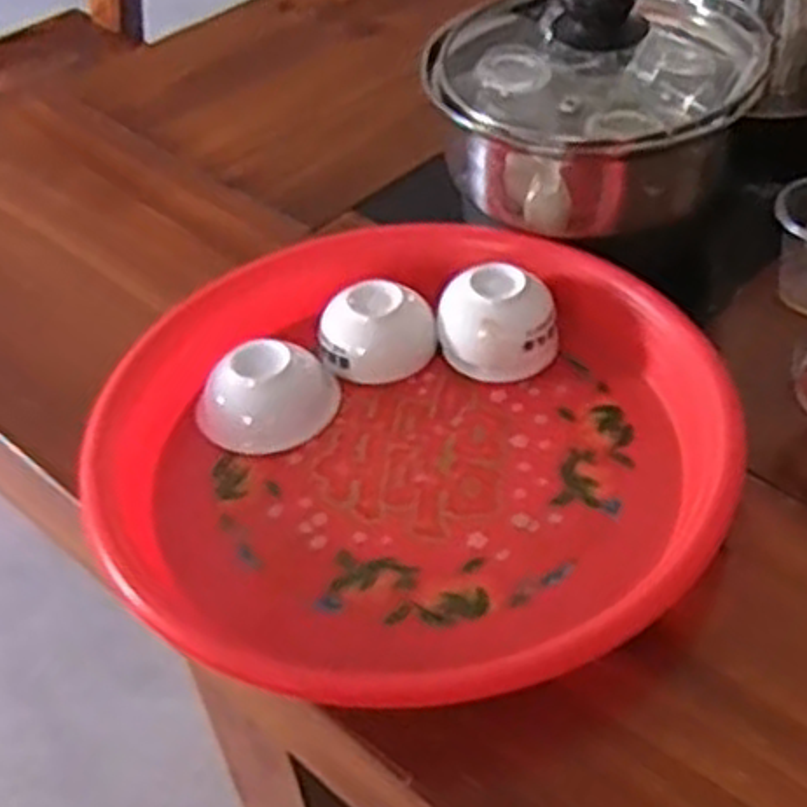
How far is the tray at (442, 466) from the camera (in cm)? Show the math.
Edge pixels: (77, 466), (744, 466)
Actual span ~ 27.2 cm
Span in the image = 744 - 77 = 667 px
Focal length ~ 1130 px
Depth = focal length * actual span / span in the image = 1130 * 27.2 / 667 = 46.1 cm
